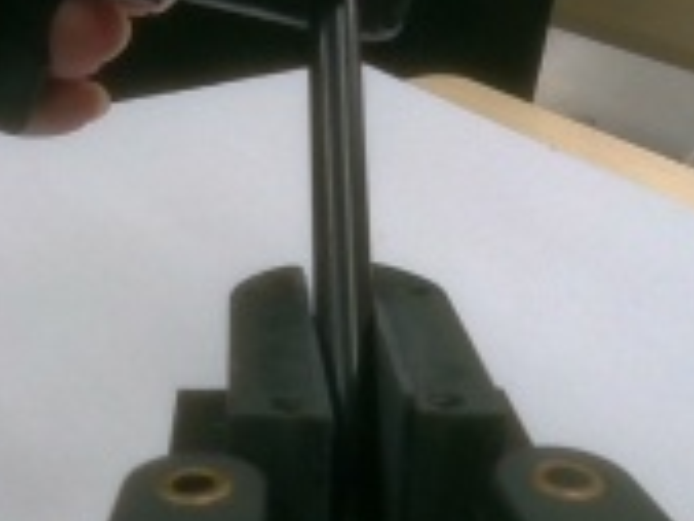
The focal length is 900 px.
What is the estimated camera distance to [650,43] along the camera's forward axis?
1.769 m

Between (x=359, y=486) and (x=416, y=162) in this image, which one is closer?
(x=359, y=486)

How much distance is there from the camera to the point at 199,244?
414mm

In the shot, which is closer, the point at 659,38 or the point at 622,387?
the point at 622,387

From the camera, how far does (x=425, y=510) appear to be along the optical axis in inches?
2.95

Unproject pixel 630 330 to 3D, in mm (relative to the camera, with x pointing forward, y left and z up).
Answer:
(376, -114, -29)

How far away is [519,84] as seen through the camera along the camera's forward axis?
4.680 feet

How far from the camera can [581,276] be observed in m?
0.412

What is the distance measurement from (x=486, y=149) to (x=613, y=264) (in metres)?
0.136

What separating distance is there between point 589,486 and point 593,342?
1.015ft

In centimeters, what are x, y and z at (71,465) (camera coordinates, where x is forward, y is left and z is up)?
(27.9, 8.9, -6.6)

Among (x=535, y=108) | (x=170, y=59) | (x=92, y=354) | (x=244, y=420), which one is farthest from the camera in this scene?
(x=170, y=59)

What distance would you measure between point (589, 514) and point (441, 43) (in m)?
1.274

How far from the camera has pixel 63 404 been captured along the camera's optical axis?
306 mm

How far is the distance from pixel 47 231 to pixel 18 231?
14 millimetres

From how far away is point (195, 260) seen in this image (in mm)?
401

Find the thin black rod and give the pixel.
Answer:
(338, 203)

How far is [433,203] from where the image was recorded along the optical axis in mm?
469
